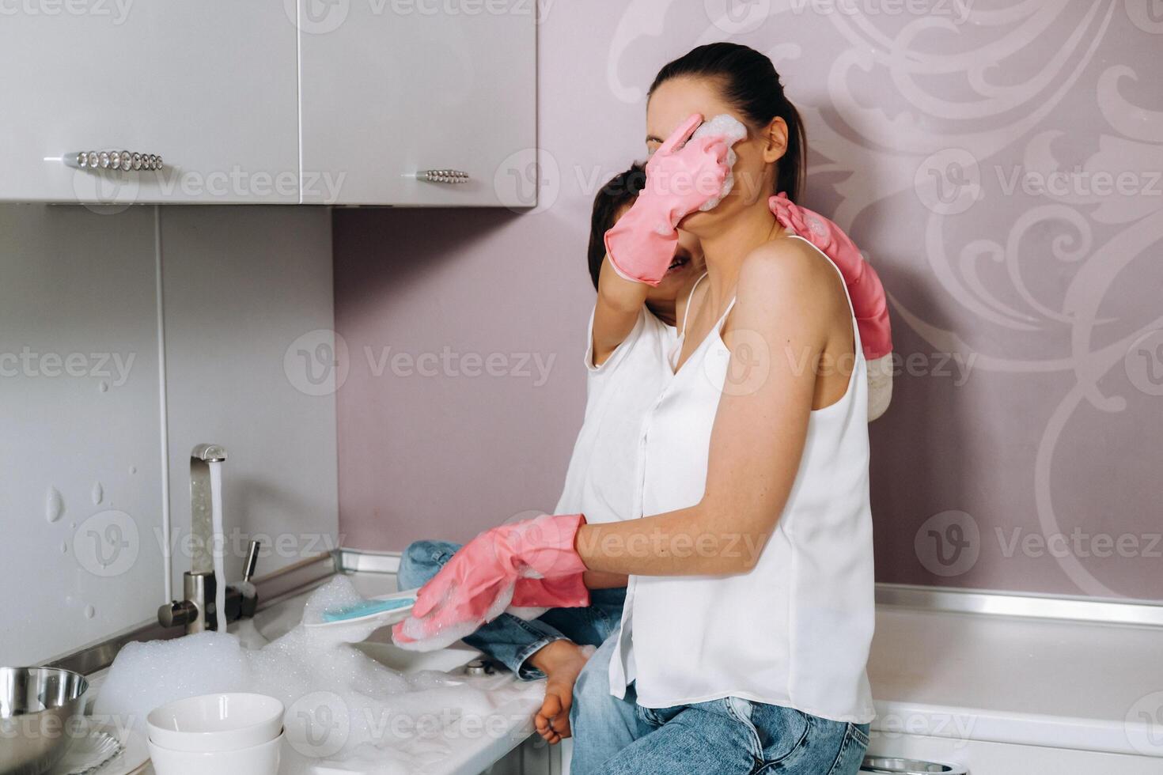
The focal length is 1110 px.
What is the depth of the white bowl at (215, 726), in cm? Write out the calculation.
Endpoints: (147, 729), (283, 716)
True span ≈ 12.0 cm
Span in the image = √((283 − 147)² + (729 − 716)²) = 137 px
Distance from the camera = focal length × true span ÷ span in the image = 1110 × 12.0 ÷ 137 = 97.2 cm
